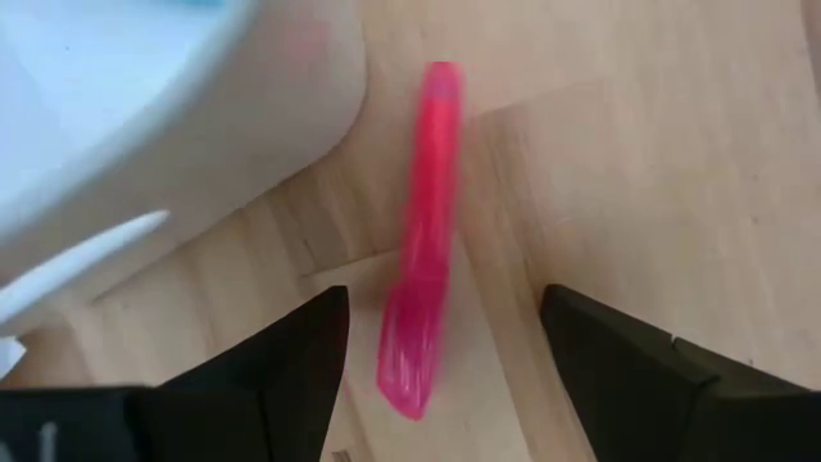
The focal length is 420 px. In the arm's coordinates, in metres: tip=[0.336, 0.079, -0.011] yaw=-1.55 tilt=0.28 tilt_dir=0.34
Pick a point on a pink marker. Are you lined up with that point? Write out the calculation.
Pink marker: at (423, 231)
Where the gripper would land: (452, 307)
Gap right in the image ~ -0.007 m
Gap up in the image ~ 0.020 m
Image right, in the arm's axes = (cos(yaw), sin(yaw)) = (cos(-1.55), sin(-1.55)) = (0.021, -1.000)
Image up, in the arm's axes = (-sin(yaw), cos(yaw)) = (1.000, 0.021)
Move = gap right * image right + gap up * image up = -0.007 * (0.021, -1.000) + 0.020 * (1.000, 0.021) = (0.020, 0.007) m
Goal = tip + move = (0.336, 0.079) + (0.020, 0.007) = (0.356, 0.086) m
Length of the move = sqrt(0.020**2 + 0.007**2) = 0.021 m
Lined up (within 0.02 m)? 0.021 >= 0.02, so no
